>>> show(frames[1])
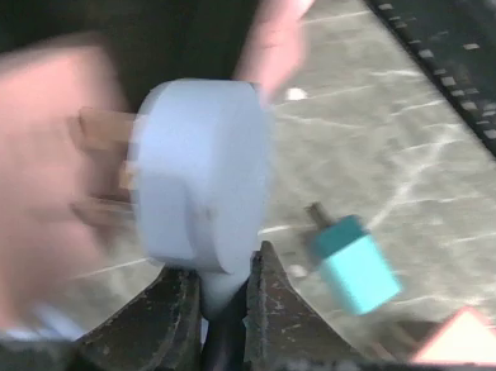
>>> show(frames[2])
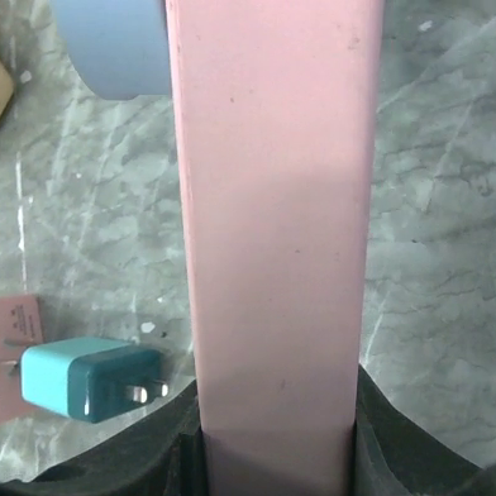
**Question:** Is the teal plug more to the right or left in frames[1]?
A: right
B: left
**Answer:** A

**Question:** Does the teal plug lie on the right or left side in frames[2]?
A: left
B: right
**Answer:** A

